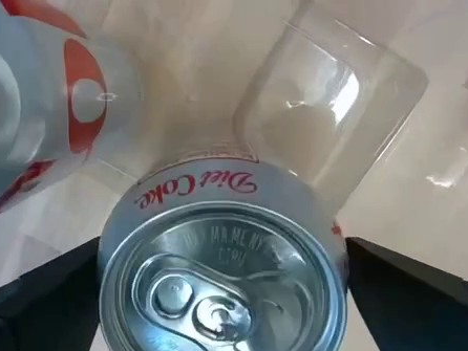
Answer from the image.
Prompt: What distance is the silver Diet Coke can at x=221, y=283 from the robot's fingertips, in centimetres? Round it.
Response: Approximately 3 cm

